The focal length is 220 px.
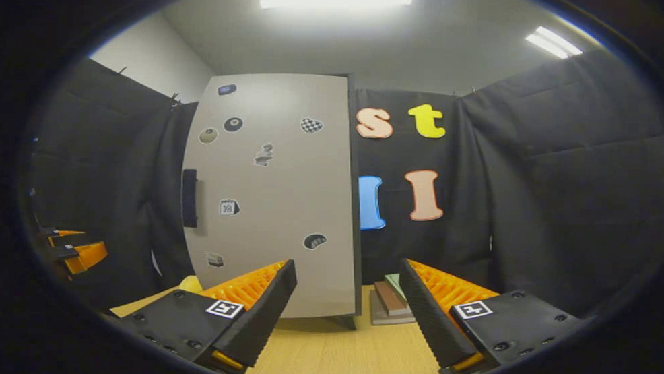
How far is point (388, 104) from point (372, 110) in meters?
0.12

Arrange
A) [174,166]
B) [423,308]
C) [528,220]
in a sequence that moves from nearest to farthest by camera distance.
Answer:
[423,308]
[528,220]
[174,166]

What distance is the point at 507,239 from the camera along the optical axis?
2.324 feet

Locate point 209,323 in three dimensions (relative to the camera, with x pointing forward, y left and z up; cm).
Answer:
(6.1, 5.2, -6.2)

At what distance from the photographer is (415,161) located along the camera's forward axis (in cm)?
98.8

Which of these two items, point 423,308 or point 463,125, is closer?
point 423,308

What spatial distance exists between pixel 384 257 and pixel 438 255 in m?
0.28

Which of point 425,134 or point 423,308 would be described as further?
point 425,134

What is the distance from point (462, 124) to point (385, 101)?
0.46 meters

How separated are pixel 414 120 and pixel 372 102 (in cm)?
24.8

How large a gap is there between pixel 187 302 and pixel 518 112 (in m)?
1.21

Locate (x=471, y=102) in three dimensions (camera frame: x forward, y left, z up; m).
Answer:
(0.949, -0.783, 0.555)

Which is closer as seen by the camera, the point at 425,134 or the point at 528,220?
the point at 528,220

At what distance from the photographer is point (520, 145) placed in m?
0.67

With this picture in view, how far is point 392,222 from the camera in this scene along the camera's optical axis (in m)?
0.96

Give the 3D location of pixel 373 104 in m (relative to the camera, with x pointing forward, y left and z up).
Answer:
(1.063, -0.215, 0.505)

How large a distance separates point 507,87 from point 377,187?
3.072ft

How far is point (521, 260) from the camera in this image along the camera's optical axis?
61.9 centimetres

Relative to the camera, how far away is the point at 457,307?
6.9 centimetres

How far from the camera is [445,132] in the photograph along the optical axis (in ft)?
3.31

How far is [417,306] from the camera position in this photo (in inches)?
4.14

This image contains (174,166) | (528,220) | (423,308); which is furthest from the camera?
(174,166)

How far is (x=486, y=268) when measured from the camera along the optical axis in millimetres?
804
